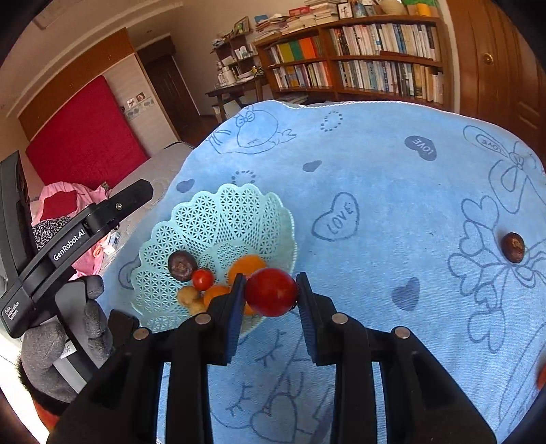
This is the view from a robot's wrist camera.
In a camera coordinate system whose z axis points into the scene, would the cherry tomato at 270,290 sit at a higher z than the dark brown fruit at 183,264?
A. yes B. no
B
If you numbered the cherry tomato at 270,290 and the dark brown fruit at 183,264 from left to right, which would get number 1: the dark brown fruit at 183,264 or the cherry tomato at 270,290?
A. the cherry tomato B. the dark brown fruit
B
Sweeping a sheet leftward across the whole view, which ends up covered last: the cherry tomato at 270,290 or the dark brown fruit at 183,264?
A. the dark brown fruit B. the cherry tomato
A
